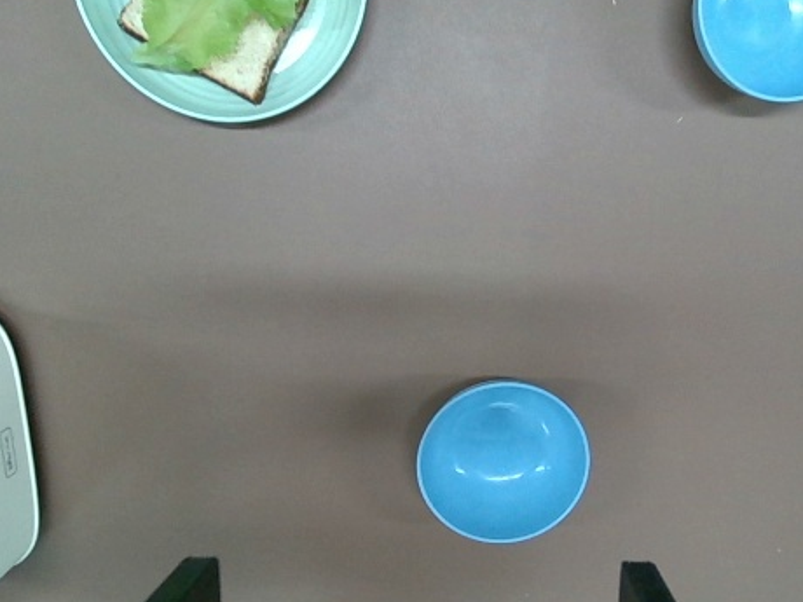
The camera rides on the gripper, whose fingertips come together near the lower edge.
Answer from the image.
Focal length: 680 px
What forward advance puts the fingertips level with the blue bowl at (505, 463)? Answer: About 39.6 cm.
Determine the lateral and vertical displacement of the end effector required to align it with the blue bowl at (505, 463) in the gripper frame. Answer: 4.2 cm to the right, 9.3 cm down.
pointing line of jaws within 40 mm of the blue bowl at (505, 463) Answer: No
